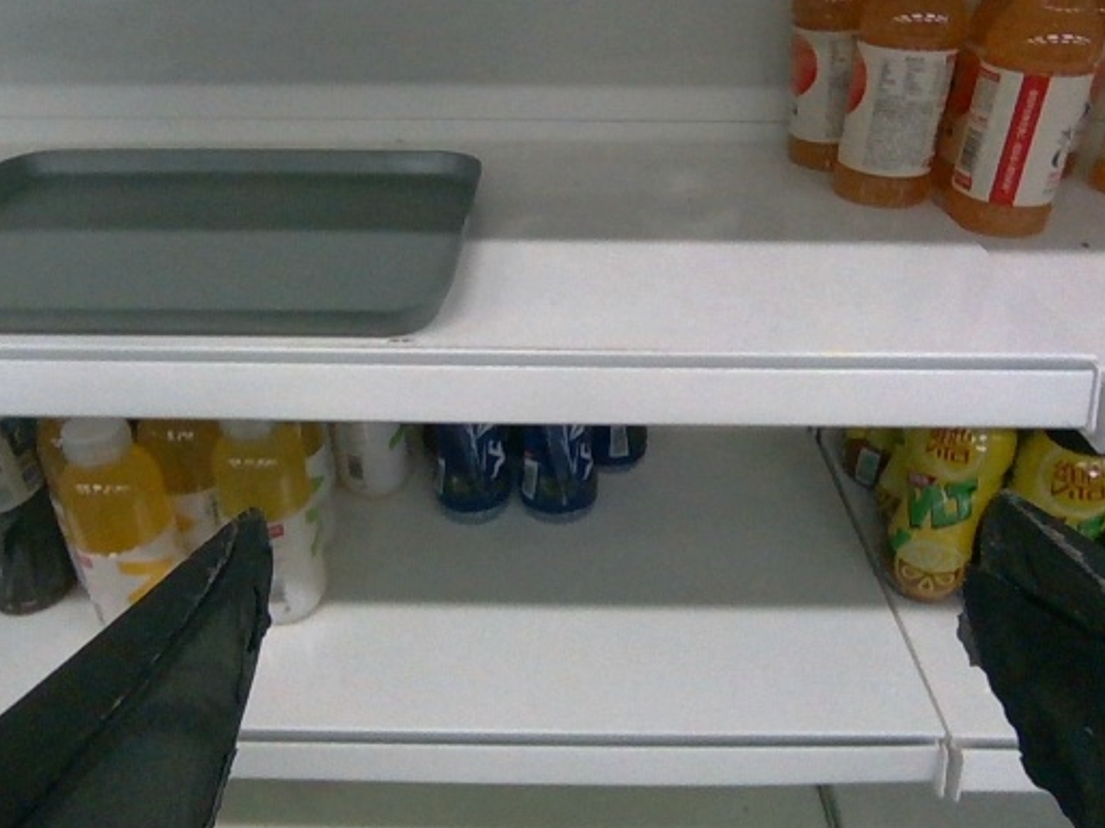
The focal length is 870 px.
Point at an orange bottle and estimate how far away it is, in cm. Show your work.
Position in the image: (914, 26)
Endpoints: (861, 32), (955, 54)
Apparent size = sqrt((955 - 861)^2 + (54 - 32)^2) = 97 px
Physical size ≈ 5.9 cm
Depth = focal length * physical size / apparent size = 870 * 5.9 / 97 = 52.9 cm
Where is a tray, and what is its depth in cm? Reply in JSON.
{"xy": [383, 233], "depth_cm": 53.8}
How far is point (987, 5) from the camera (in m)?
0.548
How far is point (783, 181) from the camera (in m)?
0.641
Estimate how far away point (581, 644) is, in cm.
63.9
